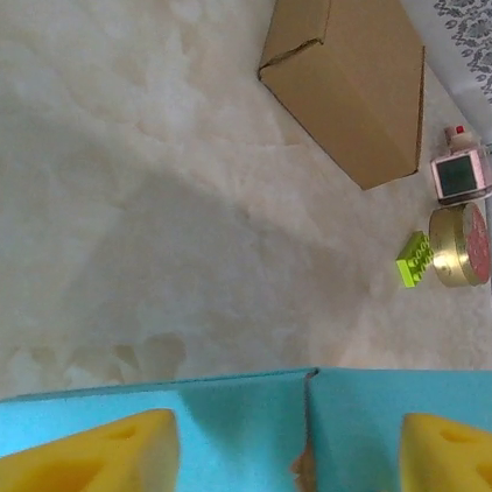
Prompt: is the small green toy brick more right than the gripper fingers
Return a boolean.
Response: true

Prompt: is the box located at (343, 58) more right than the gripper fingers
Return a boolean.
Response: true

Prompt: Would the small green toy brick remain out ahead of the end effector after it moves 0.5m forward? Return a boolean.
Response: false

Prompt: What's the tool-frame vertical offset between the gripper's line and the box located at (343, 58)?
Response: 0.063m up

Prompt: How far forward is the box located at (343, 58), measured from the fingertips along where the gripper points?
Response: ~0.265m

